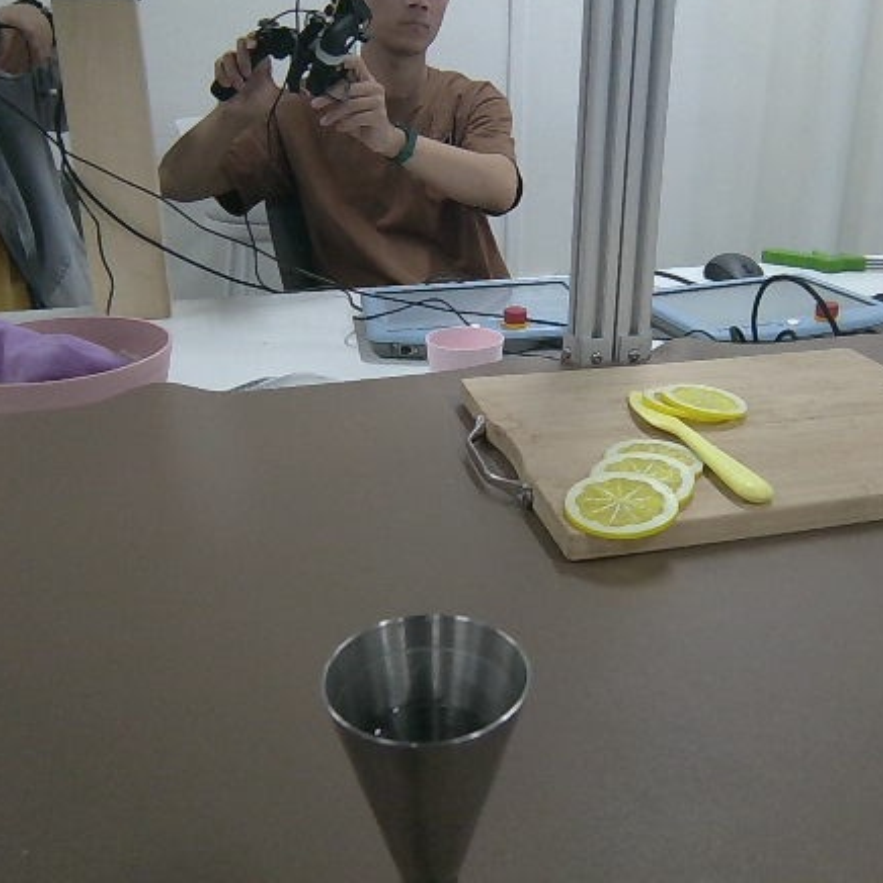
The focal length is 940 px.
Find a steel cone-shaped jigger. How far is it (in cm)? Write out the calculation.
Position in the image: (422, 691)
Opposite edges: (329, 709), (492, 771)
Span in pixels = √((492 - 329)² + (771 - 709)²) = 174 px
True span ≈ 3.9 cm
Depth = focal length · true span / span in pixels = 940 · 3.9 / 174 = 21.1 cm
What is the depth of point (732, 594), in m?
0.45
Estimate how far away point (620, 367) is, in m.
0.70
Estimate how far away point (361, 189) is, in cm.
163.1
